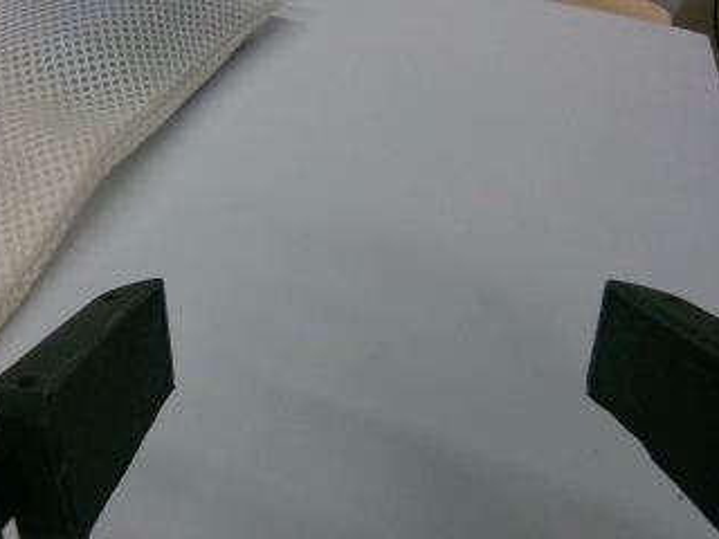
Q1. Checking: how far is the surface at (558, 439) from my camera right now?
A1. Depth: 14.1 centimeters.

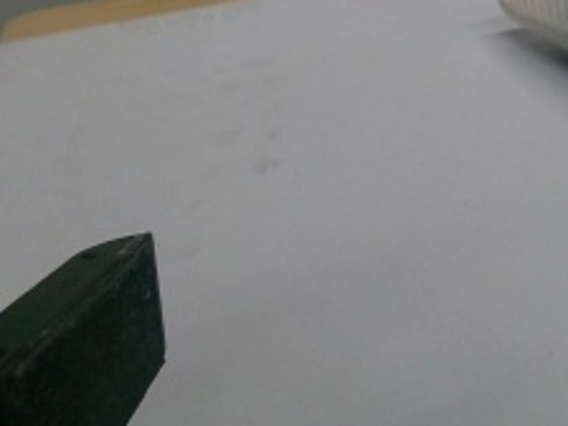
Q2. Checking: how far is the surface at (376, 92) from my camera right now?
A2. Depth: 26.1 centimeters.

